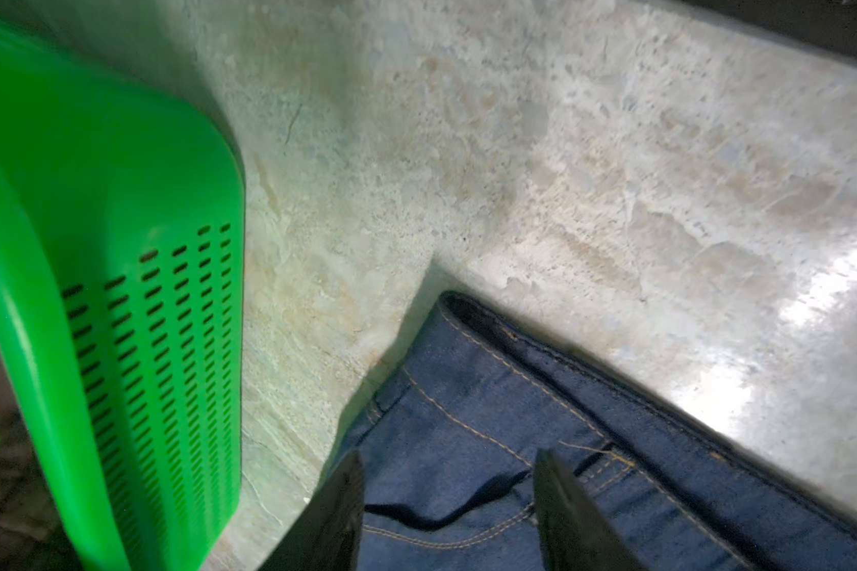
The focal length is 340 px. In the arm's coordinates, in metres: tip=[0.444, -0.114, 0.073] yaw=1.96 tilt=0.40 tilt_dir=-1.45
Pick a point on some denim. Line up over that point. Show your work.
Denim: pixel (483, 397)
Where the gripper would land: (491, 361)
Gap right in the image ≈ -0.002 m
Gap up in the image ≈ -0.019 m
Image right, in the arm's axes = (cos(yaw), sin(yaw)) = (cos(1.96), sin(1.96)) = (-0.379, 0.925)
Image up, in the arm's axes = (-sin(yaw), cos(yaw)) = (-0.925, -0.379)
Move = gap right * image right + gap up * image up = -0.002 * (-0.379, 0.925) + (-0.019) * (-0.925, -0.379) = (0.018, 0.005) m
New position = tip + move = (0.444, -0.114) + (0.018, 0.005) = (0.462, -0.109) m
Length of the move = sqrt(0.018^2 + 0.005^2) = 0.019 m
Lined up already (within 0.02 m)? 0.019 < 0.02, so yes
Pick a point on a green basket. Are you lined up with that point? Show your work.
Green basket: pixel (95, 187)
Where the gripper would land: (491, 361)
Gap right in the image ≈ -0.105 m
Gap up in the image ≈ 0.067 m
Image right, in the arm's axes = (cos(yaw), sin(yaw)) = (cos(1.96), sin(1.96)) = (-0.379, 0.925)
Image up, in the arm's axes = (-sin(yaw), cos(yaw)) = (-0.925, -0.379)
Move = gap right * image right + gap up * image up = -0.105 * (-0.379, 0.925) + 0.067 * (-0.925, -0.379) = (-0.022, -0.123) m
New position = tip + move = (0.444, -0.114) + (-0.022, -0.123) = (0.422, -0.237) m
Length of the move = sqrt((-0.022)^2 + (-0.123)^2) = 0.125 m
Lined up (within 0.02 m)? 0.125 >= 0.02, so no
